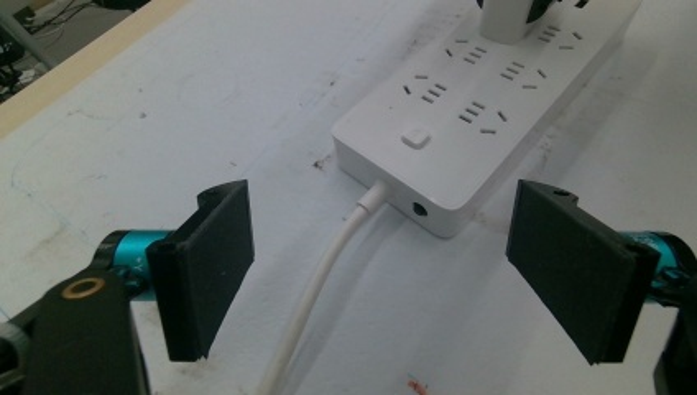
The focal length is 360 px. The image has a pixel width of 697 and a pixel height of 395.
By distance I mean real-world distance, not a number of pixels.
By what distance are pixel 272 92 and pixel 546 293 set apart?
0.234m

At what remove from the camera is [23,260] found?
21.7 centimetres

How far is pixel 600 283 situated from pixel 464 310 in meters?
0.103

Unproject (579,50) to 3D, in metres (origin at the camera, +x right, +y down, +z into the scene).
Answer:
(0.137, -0.088, 0.211)

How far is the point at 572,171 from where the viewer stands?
0.201 metres

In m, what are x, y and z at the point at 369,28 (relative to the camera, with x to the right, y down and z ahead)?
(0.017, -0.141, 0.298)

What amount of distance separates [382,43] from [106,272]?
266mm

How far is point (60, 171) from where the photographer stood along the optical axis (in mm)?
255

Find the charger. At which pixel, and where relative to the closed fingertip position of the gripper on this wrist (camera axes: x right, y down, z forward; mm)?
[503, 18], offset (85, -116, 102)

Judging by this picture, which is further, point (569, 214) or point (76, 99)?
point (76, 99)

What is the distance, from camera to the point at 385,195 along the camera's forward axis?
191 mm

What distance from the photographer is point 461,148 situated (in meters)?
0.183

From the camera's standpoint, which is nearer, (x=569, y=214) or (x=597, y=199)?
(x=569, y=214)

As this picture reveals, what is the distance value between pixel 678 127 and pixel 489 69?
0.379 feet

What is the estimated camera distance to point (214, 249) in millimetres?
82

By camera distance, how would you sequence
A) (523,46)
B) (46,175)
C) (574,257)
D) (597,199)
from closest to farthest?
1. (574,257)
2. (597,199)
3. (523,46)
4. (46,175)

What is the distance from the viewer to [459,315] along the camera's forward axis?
168mm

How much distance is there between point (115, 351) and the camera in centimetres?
5.2
